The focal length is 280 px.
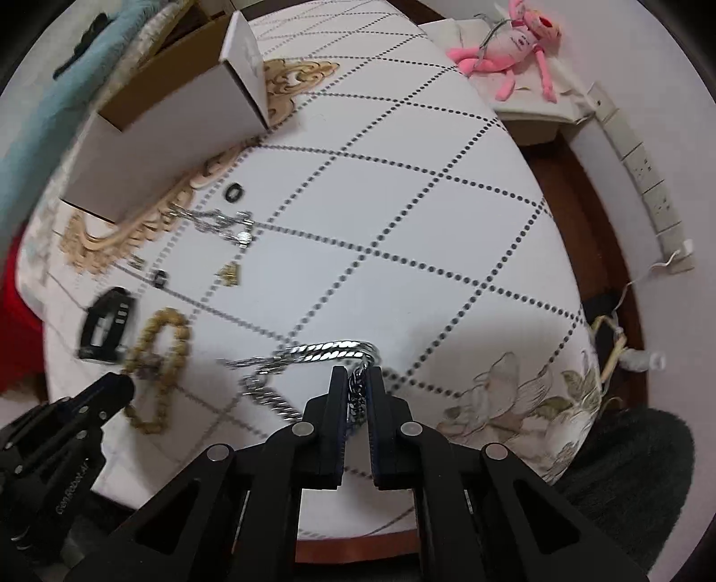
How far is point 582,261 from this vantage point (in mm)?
516

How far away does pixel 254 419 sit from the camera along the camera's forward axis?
0.138m

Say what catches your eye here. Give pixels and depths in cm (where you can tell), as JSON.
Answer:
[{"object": "white diamond-patterned tablecloth", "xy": [402, 215], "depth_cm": 14.1}, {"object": "silver chain bracelet", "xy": [313, 352]}, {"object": "pink plush toy", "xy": [514, 32]}]

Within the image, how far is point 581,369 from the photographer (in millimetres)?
115

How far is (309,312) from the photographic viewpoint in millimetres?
141

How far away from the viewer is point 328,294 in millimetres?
141

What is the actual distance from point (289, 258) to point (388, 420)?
0.331 feet

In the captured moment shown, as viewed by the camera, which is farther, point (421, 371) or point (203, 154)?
point (203, 154)

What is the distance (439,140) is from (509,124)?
1.594ft

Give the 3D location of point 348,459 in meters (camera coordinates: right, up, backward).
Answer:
(-0.004, -0.081, -0.129)

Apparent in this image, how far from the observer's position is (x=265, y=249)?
0.489ft

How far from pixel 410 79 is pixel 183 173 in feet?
0.617

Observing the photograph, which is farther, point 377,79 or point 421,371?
point 377,79

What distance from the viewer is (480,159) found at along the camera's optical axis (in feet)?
0.452

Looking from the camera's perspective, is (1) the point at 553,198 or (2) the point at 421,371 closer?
(2) the point at 421,371

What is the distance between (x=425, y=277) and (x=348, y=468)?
4.26 inches

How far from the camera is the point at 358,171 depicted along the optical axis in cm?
14.7

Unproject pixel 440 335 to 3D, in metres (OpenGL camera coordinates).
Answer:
(0.041, -0.015, -0.131)
